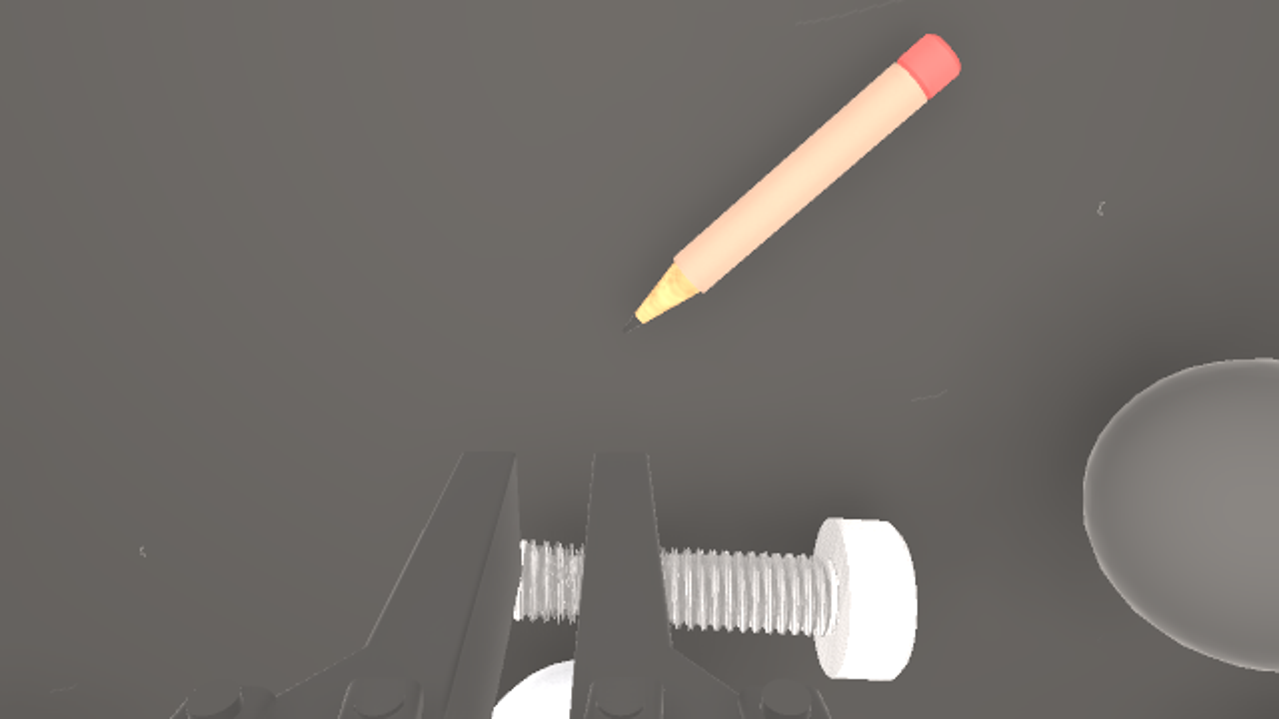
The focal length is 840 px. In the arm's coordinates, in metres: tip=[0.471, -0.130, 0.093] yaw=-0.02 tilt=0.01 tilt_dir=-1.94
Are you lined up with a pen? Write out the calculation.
Pen: at (804, 174)
Spot straight below the gripper: (585, 340)
Gap right in the image ≈ 0.048 m
Gap up in the image ≈ 0.041 m
Image right, in the arm's axes = (cos(yaw), sin(yaw)) = (cos(-0.02), sin(-0.02)) = (1.000, -0.020)
Image up, in the arm's axes = (-sin(yaw), cos(yaw)) = (0.020, 1.000)
Move = gap right × image right + gap up × image up = 0.048 × (1.000, -0.020) + 0.041 × (0.020, 1.000) = (0.049, 0.040) m
Target = tip + move = (0.471, -0.130) + (0.049, 0.040) = (0.520, -0.090) m
Distance to move = √(0.049² + 0.040²) = 0.063 m
Lined up (within 0.02 m)? 0.063 ≥ 0.02, so no
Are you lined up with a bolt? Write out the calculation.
Bolt: at (772, 594)
Spot straight below the gripper: (585, 340)
Gap right in the image ≈ 0.045 m
Gap up in the image ≈ -0.055 m
Image right, in the arm's axes = (cos(yaw), sin(yaw)) = (cos(-0.02), sin(-0.02)) = (1.000, -0.020)
Image up, in the arm's axes = (-sin(yaw), cos(yaw)) = (0.020, 1.000)
Move = gap right × image right + gap up × image up = 0.045 × (1.000, -0.020) + (-0.055) × (0.020, 1.000) = (0.044, -0.056) m
Target = tip + move = (0.471, -0.130) + (0.044, -0.056) = (0.515, -0.186) m
Distance to move = √(0.044² + (-0.056)²) = 0.071 m
Lined up (within 0.02 m)? 0.071 ≥ 0.02, so no
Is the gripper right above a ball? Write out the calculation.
Ball: at (1196, 508)
Spot straight below the gripper: (585, 340)
Gap right in the image ≈ 0.121 m
Gap up in the image ≈ -0.016 m
Image right, in the arm's axes = (cos(yaw), sin(yaw)) = (cos(-0.02), sin(-0.02)) = (1.000, -0.020)
Image up, in the arm's axes = (-sin(yaw), cos(yaw)) = (0.020, 1.000)
Move = gap right × image right + gap up × image up = 0.121 × (1.000, -0.020) + (-0.016) × (0.020, 1.000) = (0.121, -0.018) m
Target = tip + move = (0.471, -0.130) + (0.121, -0.018) = (0.592, -0.148) m
Distance to move = √(0.121² + (-0.018)²) = 0.122 m
Lined up (within 0.02 m)? 0.122 ≥ 0.02, so no
